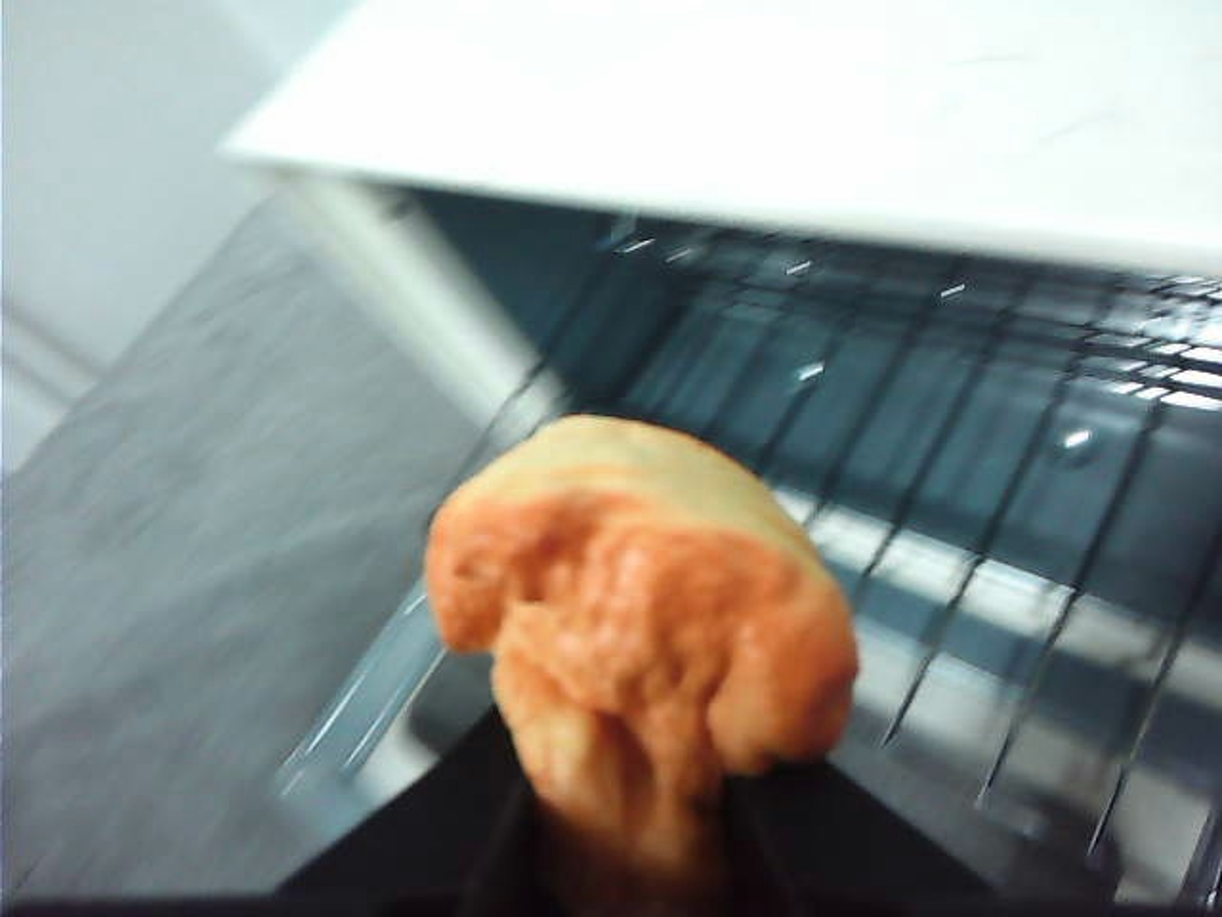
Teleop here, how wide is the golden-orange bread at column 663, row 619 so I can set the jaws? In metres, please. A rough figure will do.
0.03
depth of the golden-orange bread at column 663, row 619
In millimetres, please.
78
